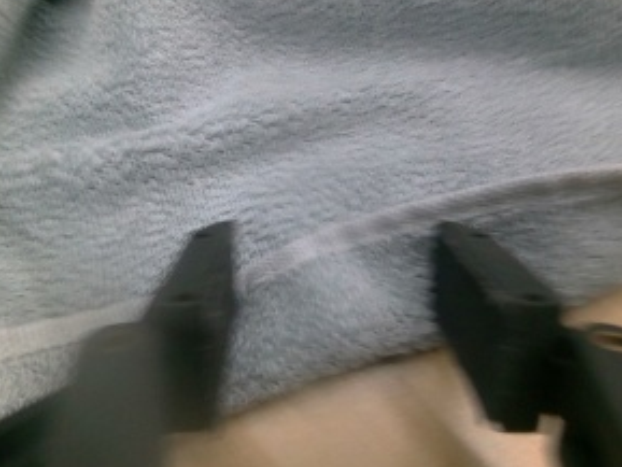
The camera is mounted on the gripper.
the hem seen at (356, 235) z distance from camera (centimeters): 12.6
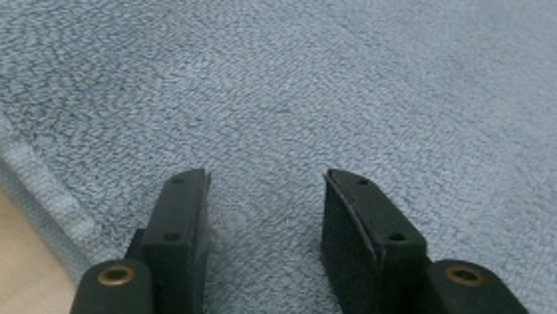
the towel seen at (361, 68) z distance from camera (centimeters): 16.9
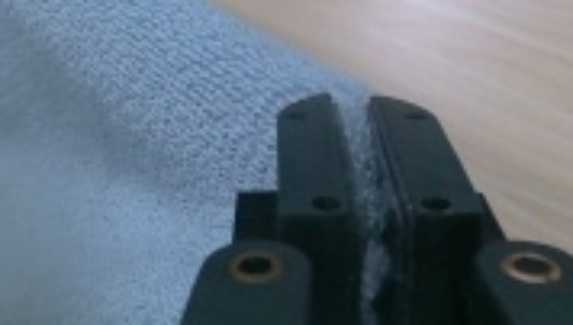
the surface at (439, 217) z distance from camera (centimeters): 7.8
